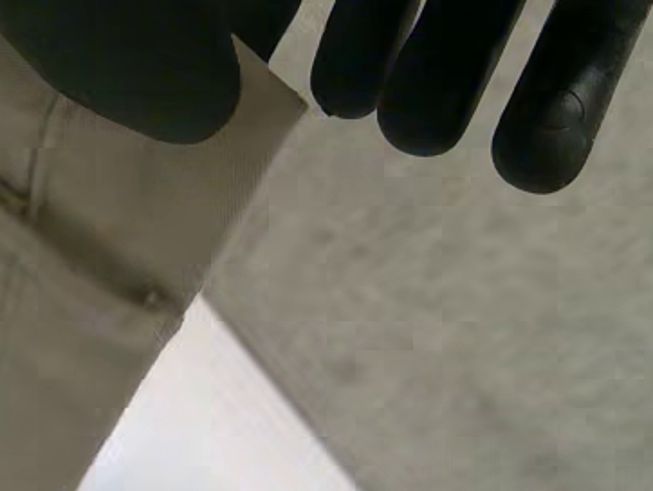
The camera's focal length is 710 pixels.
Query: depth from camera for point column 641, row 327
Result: approx. 641 mm
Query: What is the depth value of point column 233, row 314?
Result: approx. 782 mm
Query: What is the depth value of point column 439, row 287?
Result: approx. 702 mm
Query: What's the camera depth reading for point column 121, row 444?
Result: approx. 534 mm
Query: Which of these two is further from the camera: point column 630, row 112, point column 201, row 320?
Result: point column 201, row 320
